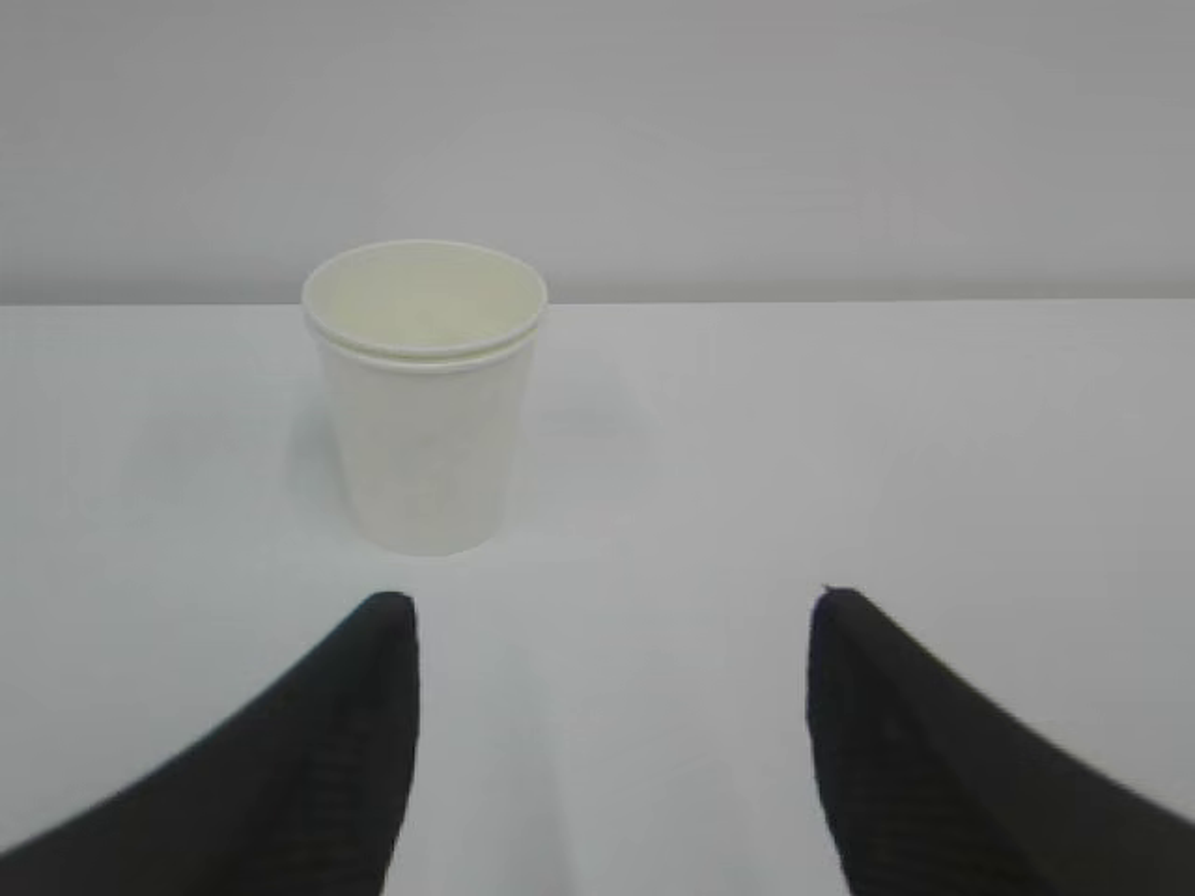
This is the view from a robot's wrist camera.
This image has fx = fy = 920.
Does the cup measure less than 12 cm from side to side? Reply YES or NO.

YES.

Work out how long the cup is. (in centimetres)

10.2 cm.

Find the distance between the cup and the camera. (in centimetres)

26.2 cm.

